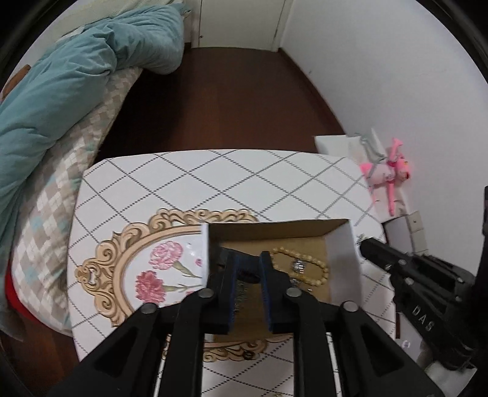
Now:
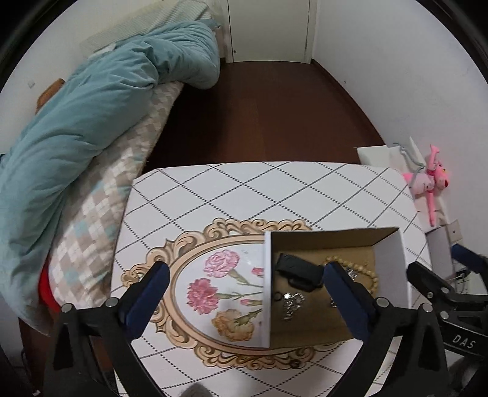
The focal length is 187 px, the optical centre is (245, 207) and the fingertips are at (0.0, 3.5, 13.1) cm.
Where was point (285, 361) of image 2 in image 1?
[237, 353]
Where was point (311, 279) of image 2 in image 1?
[250, 270]
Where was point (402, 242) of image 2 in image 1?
[353, 233]
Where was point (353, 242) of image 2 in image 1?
[301, 232]
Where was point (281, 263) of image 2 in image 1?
[219, 255]
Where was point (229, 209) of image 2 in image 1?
[173, 199]
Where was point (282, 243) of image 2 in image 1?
[223, 234]
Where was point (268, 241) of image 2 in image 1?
[205, 233]
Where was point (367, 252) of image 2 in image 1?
[318, 242]
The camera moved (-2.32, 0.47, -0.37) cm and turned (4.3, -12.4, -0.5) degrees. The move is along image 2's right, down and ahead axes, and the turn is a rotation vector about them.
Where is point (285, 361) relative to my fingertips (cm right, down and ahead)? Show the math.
Match in image 1: (237, 353)
Lens distortion: too large to triangulate
Estimated depth: about 17.6 cm
Right of the camera: about 5.0 cm
Down from the camera: about 19.8 cm
From the fingertips = (right, down, depth) - fingertips = (5.0, 19.8, 17.6) - (0.0, 3.5, 13.1) = (5.0, 16.3, 4.5) cm
Would closing now pinch that exact spot? no
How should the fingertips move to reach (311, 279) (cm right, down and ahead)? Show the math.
Match in image 1: (250, 270)
Lens distortion: too large to triangulate
Estimated depth: about 18.0 cm
Right of the camera: about 7.0 cm
Down from the camera: about 7.7 cm
From the fingertips = (right, down, depth) - fingertips = (7.0, 7.7, 18.0) - (0.0, 3.5, 13.1) = (7.0, 4.2, 4.9) cm
Would closing now pinch that exact spot? no
